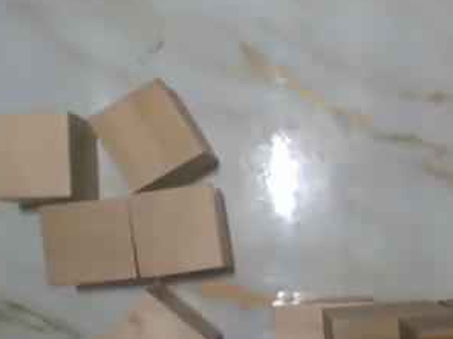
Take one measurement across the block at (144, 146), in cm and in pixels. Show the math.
True size ≈ 5.1 cm
Edge pixels: (116, 164), (192, 118)
Size in the image = sqrt((192 - 116)^2 + (164 - 118)^2) = 89 px
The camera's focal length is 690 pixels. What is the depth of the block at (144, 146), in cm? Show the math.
Distance = focal length * true size / size in the image = 690 * 5.1 / 89 = 39.5 cm
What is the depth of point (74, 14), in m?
0.443
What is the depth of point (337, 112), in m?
0.443
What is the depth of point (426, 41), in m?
0.443
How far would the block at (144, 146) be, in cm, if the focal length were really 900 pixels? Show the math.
Distance = focal length * true size / size in the image = 900 * 5.1 / 89 = 51.6 cm
